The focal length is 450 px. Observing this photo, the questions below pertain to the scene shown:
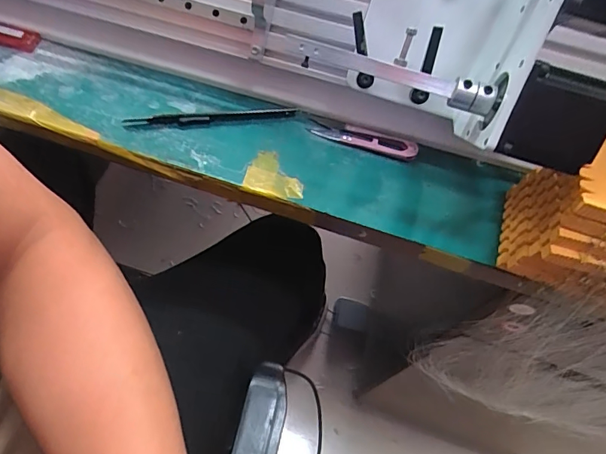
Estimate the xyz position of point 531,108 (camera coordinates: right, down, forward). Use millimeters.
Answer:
(135, -71, 281)

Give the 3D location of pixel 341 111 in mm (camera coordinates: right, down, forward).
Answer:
(36, -108, 426)

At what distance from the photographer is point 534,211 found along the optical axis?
0.357 meters

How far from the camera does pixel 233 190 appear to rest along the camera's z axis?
1.282 ft

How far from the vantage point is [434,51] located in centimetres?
36.1

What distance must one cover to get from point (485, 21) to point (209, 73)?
0.795 feet

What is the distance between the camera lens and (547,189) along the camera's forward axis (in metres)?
0.348

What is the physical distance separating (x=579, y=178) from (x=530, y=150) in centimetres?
4.5

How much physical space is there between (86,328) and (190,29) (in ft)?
0.925

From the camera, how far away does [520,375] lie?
1.650 ft

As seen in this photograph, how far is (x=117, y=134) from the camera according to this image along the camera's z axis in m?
0.395

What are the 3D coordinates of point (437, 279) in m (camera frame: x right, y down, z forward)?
(0.299, 0.117, 1.038)

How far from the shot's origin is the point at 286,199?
1.277 ft

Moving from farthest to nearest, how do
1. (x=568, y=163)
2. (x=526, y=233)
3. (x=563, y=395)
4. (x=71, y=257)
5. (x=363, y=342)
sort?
1. (x=363, y=342)
2. (x=563, y=395)
3. (x=526, y=233)
4. (x=568, y=163)
5. (x=71, y=257)

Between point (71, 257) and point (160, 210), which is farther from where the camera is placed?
point (160, 210)

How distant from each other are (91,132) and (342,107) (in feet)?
0.750

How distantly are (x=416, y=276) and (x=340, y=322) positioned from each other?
0.211 meters

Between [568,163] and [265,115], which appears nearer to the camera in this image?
[568,163]

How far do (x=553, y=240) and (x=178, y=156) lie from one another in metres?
0.299

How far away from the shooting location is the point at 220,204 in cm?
119.0

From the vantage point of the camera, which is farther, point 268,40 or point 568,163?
point 268,40

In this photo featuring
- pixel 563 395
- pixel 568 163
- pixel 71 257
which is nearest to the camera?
pixel 71 257

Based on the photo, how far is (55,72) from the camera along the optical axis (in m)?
0.418
